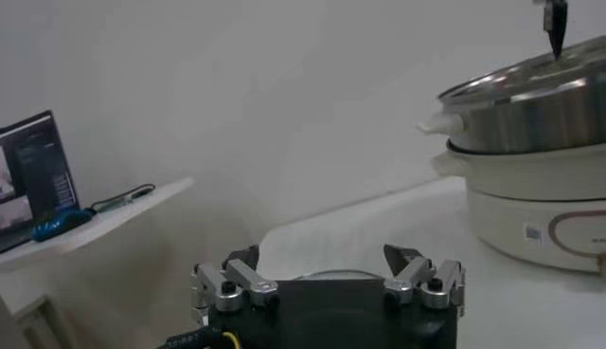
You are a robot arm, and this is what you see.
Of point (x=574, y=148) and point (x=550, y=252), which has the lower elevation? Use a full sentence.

The one that's lower is point (x=550, y=252).

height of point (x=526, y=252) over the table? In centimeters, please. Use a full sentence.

Measured up from the table, point (x=526, y=252) is at 2.5 cm.

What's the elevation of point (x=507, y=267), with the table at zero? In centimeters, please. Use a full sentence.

Measured up from the table, point (x=507, y=267) is at 0.0 cm.

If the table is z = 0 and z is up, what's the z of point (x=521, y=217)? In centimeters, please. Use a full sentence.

Measured up from the table, point (x=521, y=217) is at 7.1 cm.

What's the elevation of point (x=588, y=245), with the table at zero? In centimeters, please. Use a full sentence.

Point (x=588, y=245) is 4.5 cm above the table.

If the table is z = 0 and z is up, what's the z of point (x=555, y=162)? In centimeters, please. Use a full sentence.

Point (x=555, y=162) is 13.4 cm above the table.

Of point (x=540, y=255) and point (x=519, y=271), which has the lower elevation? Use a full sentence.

Of point (x=540, y=255) and point (x=519, y=271), point (x=519, y=271) is lower.

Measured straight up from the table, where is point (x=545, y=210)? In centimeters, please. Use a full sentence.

Measured up from the table, point (x=545, y=210) is at 8.2 cm.

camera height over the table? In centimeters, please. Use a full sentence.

The lens's height over the table is 26.2 cm.

